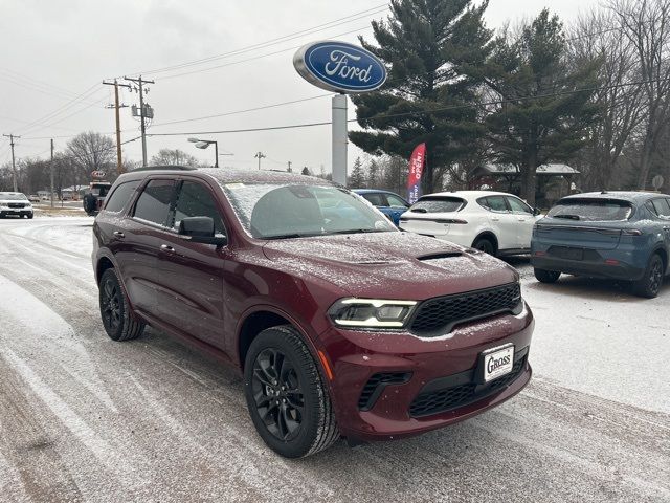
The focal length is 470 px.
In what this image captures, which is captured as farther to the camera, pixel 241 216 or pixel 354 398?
pixel 241 216

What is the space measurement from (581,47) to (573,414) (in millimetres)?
32684

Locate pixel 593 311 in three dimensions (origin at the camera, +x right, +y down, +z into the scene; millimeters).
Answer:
(3364, 785, 6191)

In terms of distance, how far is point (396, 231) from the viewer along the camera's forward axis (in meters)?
3.84

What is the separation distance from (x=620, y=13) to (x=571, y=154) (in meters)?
9.90

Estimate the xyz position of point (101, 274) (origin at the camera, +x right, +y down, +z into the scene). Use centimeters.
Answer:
(-257, 25, 521)

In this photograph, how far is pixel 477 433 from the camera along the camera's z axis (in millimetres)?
3051

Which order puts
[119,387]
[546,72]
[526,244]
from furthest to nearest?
[546,72] > [526,244] > [119,387]

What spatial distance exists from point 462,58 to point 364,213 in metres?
25.3

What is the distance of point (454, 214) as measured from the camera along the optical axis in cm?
873

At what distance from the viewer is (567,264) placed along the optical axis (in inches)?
281

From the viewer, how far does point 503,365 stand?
2693mm

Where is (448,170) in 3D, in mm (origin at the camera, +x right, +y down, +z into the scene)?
(9889, -7063, 41344)

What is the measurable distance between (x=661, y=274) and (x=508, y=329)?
5902mm

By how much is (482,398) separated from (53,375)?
342 centimetres

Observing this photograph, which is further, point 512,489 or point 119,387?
point 119,387

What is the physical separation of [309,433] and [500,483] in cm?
105

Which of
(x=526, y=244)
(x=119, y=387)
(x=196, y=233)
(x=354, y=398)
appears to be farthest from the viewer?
(x=526, y=244)

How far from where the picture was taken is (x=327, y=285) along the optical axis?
8.13ft

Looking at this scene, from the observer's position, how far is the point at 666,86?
28.0 meters

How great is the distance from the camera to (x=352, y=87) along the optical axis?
393 inches

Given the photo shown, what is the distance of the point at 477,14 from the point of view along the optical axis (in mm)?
27312

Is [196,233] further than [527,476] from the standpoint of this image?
Yes
